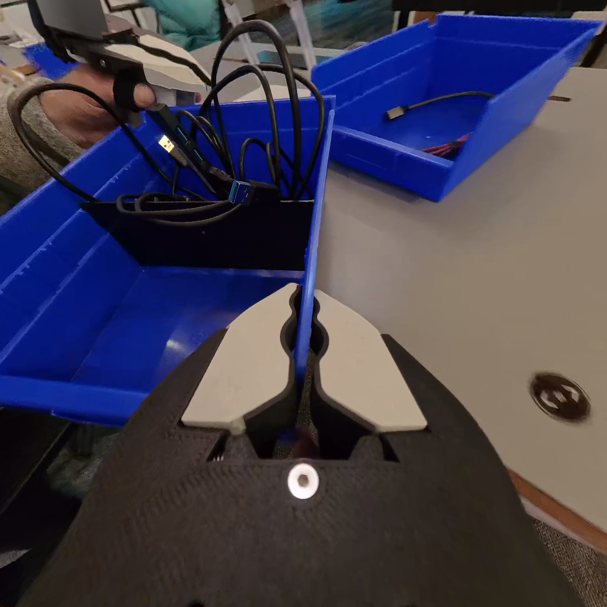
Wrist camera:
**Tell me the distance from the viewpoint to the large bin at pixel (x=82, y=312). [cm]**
21cm from the camera.

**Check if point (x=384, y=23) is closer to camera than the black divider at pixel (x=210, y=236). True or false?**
False.

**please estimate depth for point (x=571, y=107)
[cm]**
Around 40cm.

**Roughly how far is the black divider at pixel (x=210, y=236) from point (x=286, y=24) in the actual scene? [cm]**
My estimate is 606cm.

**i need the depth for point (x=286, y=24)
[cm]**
Roughly 421cm.

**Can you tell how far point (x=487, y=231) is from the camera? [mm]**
268mm or so.

